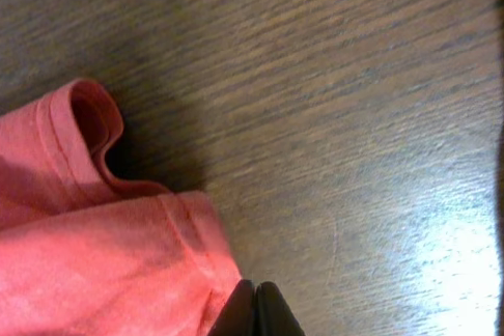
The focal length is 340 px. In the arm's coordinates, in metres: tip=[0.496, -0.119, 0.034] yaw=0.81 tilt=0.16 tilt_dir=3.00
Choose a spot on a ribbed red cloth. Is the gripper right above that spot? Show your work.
Ribbed red cloth: pixel (82, 269)
Spot straight below the gripper: (264, 232)
Offset right in the picture ≈ -0.057 m
Offset up in the picture ≈ 0.000 m
Picture right, in the arm's axes = (cos(yaw), sin(yaw)) = (cos(0.81), sin(0.81)) = (0.689, 0.724)
Picture up, in the arm's axes = (-sin(yaw), cos(yaw)) = (-0.724, 0.689)
Move = offset right × picture right + offset up × picture up = -0.057 × (0.689, 0.724) + 0.000 × (-0.724, 0.689) = (-0.039, -0.041) m
Goal = tip + move = (0.496, -0.119) + (-0.039, -0.041) = (0.457, -0.160) m
Distance to move = √((-0.039)² + (-0.041)²) = 0.057 m
Lined up (within 0.02 m)? 0.057 ≥ 0.02, so no
